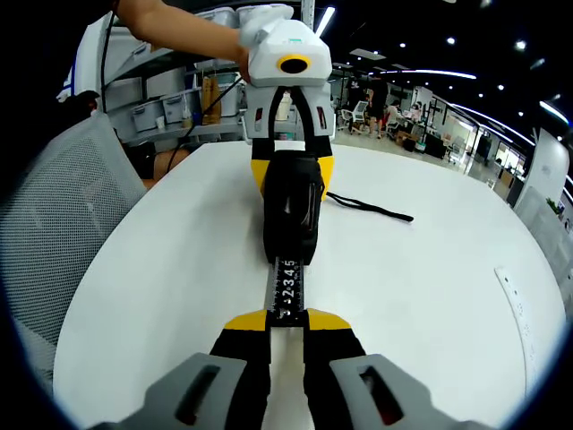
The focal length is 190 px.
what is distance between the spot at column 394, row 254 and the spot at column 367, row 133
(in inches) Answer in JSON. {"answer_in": 186.4}
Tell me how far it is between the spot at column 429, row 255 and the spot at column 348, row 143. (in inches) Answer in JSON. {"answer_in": 132.7}
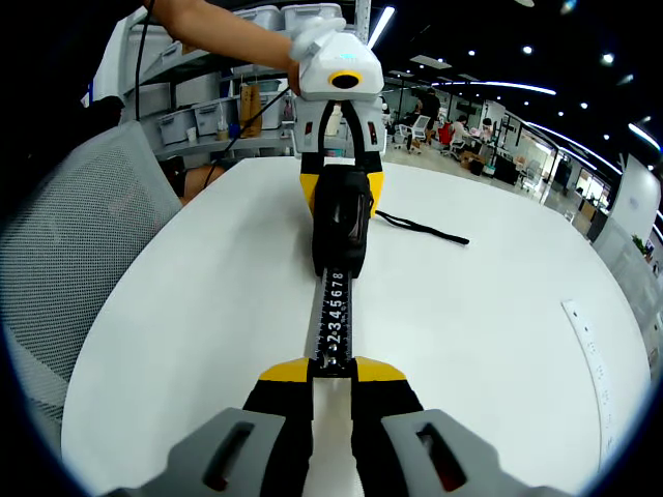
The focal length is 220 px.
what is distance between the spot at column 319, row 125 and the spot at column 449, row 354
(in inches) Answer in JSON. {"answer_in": 9.3}
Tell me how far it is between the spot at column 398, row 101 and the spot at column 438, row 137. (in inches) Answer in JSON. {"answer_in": 50.7}
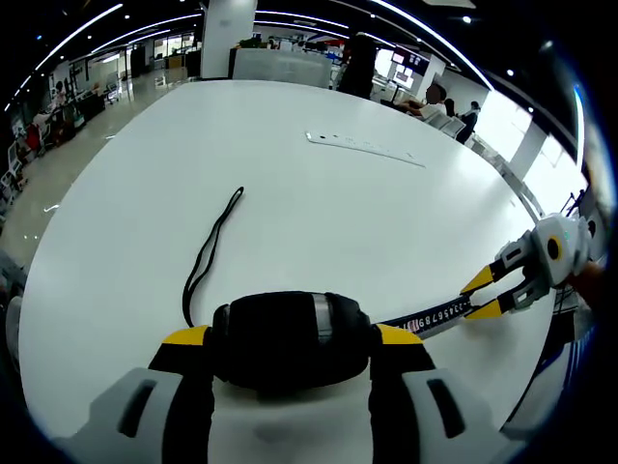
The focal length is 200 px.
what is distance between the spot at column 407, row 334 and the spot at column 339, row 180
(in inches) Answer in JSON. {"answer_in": 9.1}
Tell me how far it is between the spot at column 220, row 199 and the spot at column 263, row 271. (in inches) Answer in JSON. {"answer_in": 3.9}
